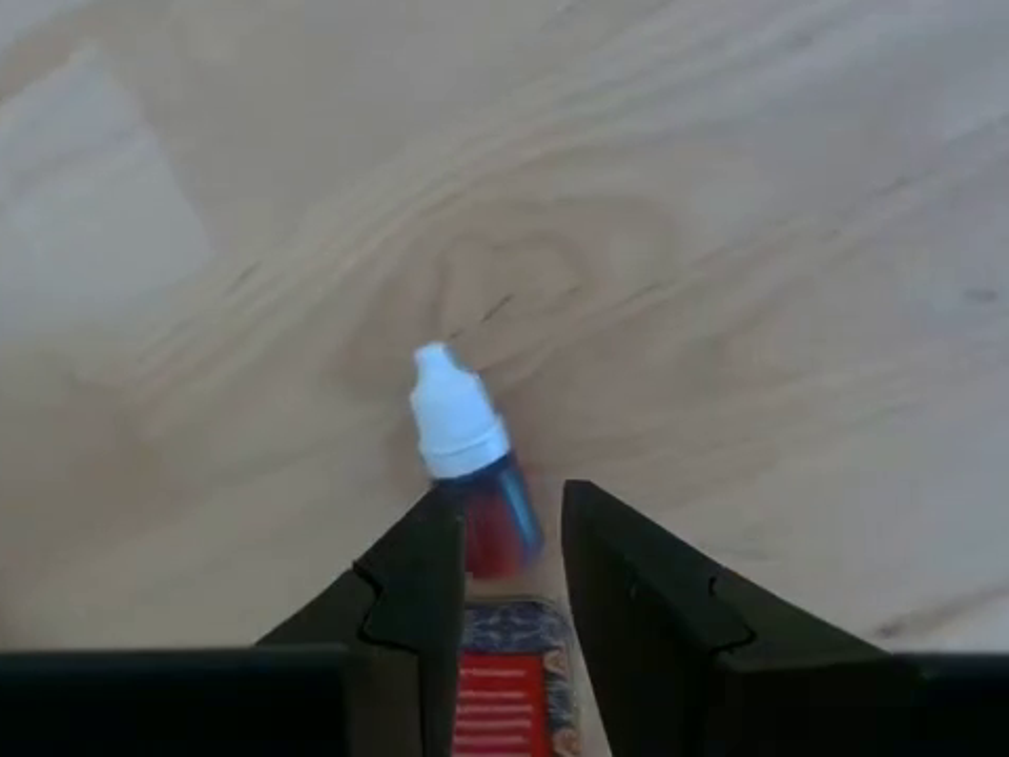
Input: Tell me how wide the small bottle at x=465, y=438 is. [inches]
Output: 0.7 inches or so.
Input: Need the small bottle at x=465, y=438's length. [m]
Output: My estimate is 0.053 meters.
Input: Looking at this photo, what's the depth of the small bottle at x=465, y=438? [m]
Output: Close to 0.141 meters.
